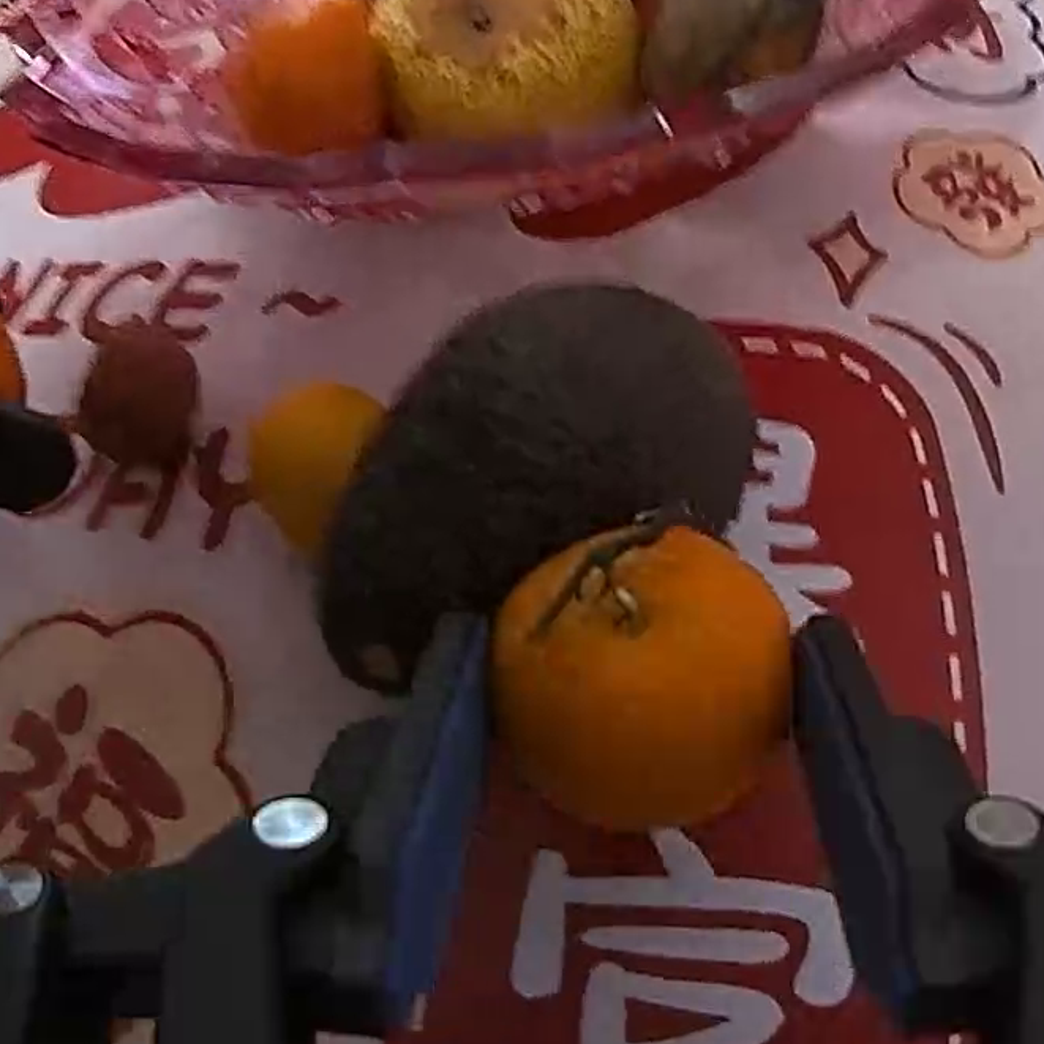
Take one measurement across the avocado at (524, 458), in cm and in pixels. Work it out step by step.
Physical span ≈ 7.4 cm
Endpoints: (320, 560), (733, 354)
Span in the image = √((733 - 320)² + (560 - 354)²) = 462 px
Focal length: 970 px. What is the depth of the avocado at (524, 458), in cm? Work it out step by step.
Depth = focal length · physical span / span in the image = 970 · 7.4 / 462 = 15.5 cm
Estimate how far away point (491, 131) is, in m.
0.233
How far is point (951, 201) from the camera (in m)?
0.254
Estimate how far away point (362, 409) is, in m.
0.178
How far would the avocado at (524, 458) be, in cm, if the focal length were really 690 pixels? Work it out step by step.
Depth = focal length · physical span / span in the image = 690 · 7.4 / 462 = 11.1 cm
